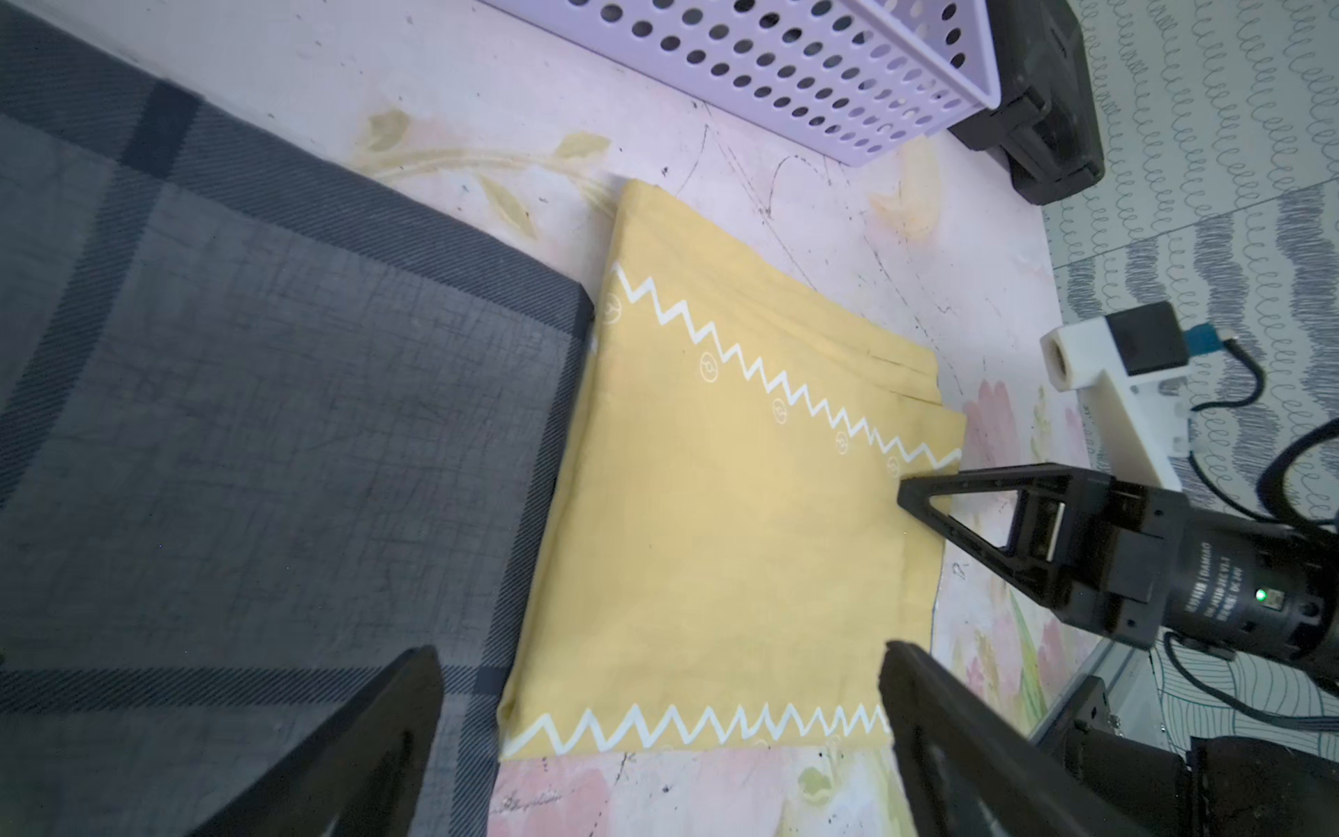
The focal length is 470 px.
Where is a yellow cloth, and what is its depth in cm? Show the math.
Location: (736, 562)
Edge pixels: (696, 747), (806, 288)
Size in the image = √((806 - 696)² + (747 - 288)²) = 472 px
Actual size ≈ 20.5 cm
Distance from the camera = focal length × actual size / size in the image = 470 × 20.5 / 472 = 20.4 cm
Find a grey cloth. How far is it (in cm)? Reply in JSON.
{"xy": [290, 367], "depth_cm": 12.4}
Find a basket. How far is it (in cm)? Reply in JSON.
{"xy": [853, 77], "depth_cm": 23.1}
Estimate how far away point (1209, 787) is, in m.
0.311
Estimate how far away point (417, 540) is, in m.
0.135
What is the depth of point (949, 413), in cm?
32.0
